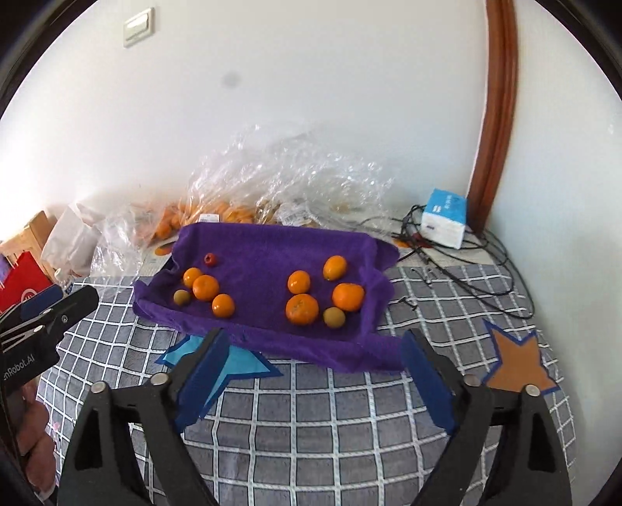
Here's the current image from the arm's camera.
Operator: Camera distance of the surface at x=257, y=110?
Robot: 400 millimeters
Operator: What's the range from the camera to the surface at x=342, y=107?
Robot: 403 millimeters
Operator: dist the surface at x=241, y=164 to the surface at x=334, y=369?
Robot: 405 millimeters
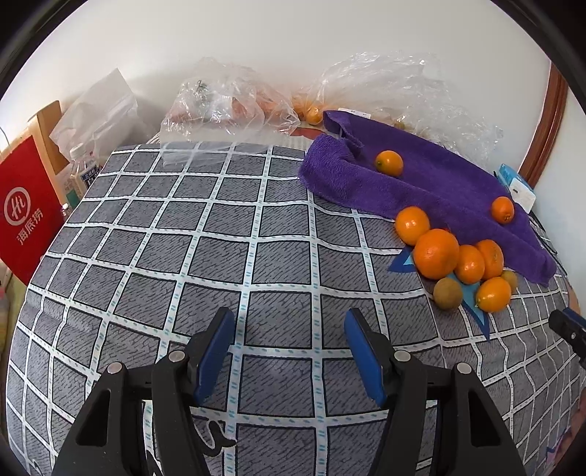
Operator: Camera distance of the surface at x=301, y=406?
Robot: 91 millimeters
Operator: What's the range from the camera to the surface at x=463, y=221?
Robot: 167 millimeters
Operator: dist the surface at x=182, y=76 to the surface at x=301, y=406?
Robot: 569 millimeters
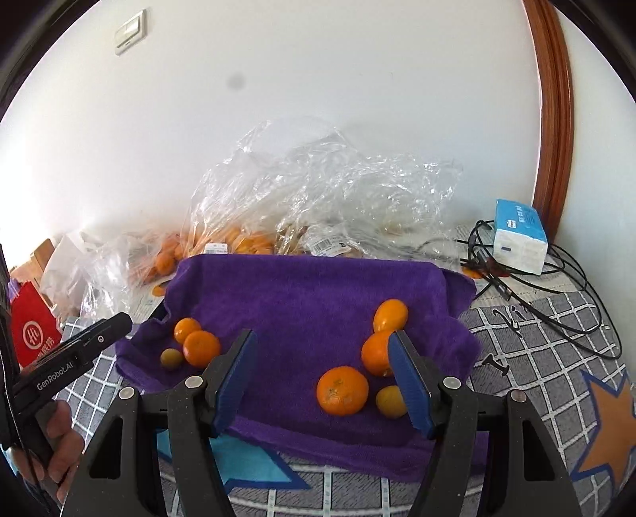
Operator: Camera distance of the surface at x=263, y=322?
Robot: 264 millimeters
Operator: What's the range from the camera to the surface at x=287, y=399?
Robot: 191 millimeters
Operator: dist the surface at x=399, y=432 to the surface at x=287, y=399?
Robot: 98 millimeters
